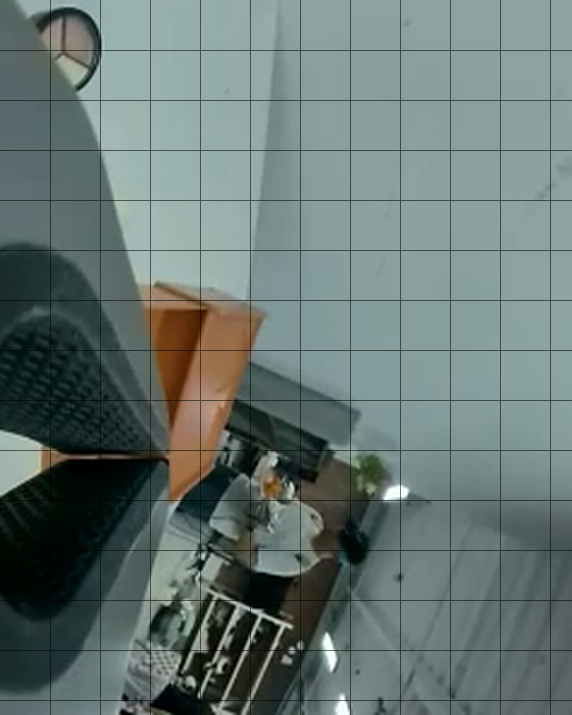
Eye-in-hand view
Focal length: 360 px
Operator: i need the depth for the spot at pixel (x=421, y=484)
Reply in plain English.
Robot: About 1648 millimeters.
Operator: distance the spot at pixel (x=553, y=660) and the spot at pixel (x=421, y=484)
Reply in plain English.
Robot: Around 1271 millimeters, point to point.
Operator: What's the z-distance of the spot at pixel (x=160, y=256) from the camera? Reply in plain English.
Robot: Roughly 375 millimeters.
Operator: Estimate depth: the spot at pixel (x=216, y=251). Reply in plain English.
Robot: Close to 475 millimeters.
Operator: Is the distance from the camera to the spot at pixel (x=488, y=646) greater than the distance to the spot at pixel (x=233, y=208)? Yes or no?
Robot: yes
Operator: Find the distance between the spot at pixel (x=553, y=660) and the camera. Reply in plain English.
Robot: The depth is 1147 millimeters.
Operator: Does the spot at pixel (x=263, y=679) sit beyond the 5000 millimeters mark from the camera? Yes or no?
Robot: no
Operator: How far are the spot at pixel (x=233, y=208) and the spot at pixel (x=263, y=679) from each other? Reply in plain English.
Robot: It's about 4829 millimeters.
